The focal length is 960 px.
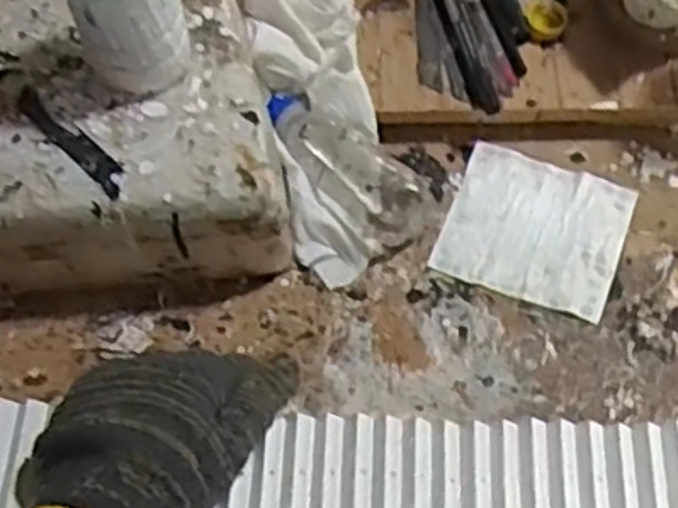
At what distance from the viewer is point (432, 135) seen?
0.728 metres

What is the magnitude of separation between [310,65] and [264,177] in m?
0.136

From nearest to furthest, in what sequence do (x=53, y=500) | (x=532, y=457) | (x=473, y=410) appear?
1. (x=53, y=500)
2. (x=532, y=457)
3. (x=473, y=410)

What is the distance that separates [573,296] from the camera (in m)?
0.665

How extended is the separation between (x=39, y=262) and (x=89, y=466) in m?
0.214

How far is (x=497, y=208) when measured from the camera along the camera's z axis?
27.71 inches

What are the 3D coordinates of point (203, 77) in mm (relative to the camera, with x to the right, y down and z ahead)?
(-86, -112, 641)

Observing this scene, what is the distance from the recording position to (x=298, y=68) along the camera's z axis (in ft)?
2.286

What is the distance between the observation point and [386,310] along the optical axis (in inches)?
25.90

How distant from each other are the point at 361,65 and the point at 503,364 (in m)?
0.250

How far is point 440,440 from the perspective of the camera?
499 mm

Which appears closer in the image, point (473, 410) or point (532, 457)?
point (532, 457)

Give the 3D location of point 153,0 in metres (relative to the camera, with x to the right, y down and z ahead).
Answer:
(-0.104, -0.142, 0.574)

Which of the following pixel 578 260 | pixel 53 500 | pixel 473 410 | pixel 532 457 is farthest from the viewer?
pixel 578 260

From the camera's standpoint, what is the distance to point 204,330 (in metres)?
0.643

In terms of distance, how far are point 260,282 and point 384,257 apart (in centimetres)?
8.9

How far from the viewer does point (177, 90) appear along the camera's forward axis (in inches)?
25.01

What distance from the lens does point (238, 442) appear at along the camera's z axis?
471 millimetres

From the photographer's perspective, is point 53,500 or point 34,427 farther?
point 34,427

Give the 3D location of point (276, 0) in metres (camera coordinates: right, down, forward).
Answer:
(-0.044, -0.180, 0.718)

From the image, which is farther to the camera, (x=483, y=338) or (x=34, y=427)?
(x=483, y=338)

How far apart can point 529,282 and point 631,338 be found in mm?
81

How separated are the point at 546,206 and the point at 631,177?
2.93 inches
